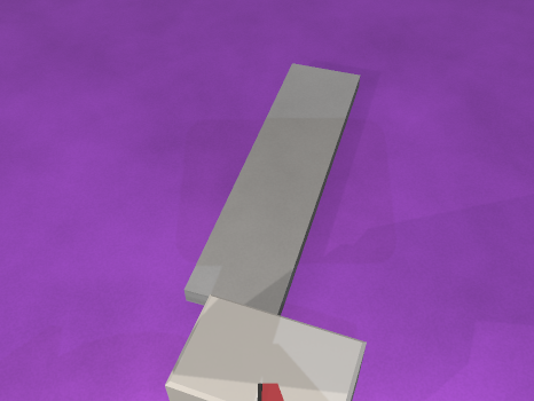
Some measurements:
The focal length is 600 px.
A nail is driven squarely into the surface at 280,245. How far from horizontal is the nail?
90°.
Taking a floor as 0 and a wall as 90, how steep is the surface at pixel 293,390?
0°.
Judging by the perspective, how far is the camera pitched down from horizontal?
48°.
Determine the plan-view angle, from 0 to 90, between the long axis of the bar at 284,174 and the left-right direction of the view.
73°.
